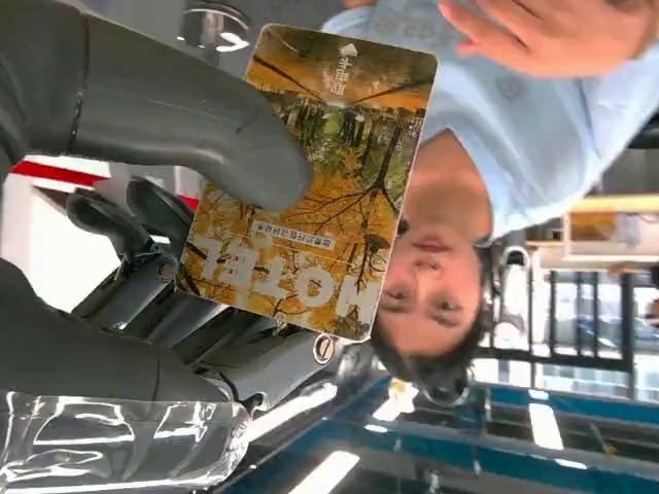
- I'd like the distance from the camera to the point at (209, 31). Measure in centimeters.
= 195.1
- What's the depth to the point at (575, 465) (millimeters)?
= 3706
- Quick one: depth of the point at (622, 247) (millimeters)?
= 2347
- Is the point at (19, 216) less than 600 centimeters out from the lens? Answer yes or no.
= Yes
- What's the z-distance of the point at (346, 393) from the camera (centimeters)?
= 497.9
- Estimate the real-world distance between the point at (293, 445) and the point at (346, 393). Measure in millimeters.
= 1262
